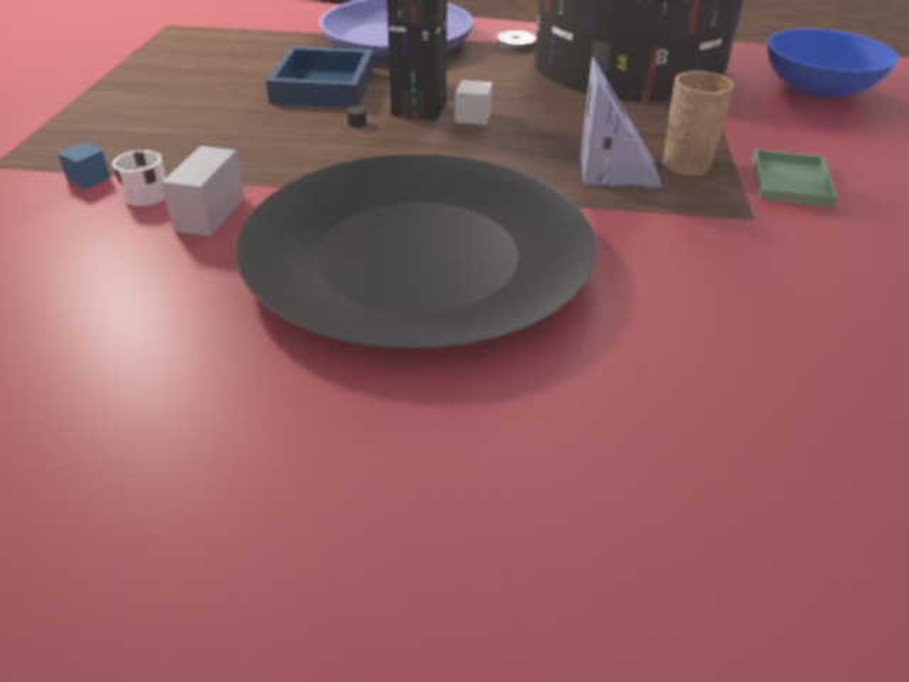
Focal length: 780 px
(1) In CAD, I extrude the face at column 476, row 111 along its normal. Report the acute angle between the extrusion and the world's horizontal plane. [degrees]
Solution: Around 0°.
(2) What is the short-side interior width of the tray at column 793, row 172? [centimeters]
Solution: Around 6cm.
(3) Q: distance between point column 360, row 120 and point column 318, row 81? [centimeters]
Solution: Around 7cm.
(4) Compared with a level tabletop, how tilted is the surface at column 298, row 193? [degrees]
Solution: Around 17°.
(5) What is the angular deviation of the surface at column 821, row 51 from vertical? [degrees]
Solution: Around 36°.
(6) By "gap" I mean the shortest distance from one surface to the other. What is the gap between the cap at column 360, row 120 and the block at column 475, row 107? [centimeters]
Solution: Around 9cm.
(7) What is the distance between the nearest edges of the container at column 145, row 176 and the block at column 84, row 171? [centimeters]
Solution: Around 3cm.
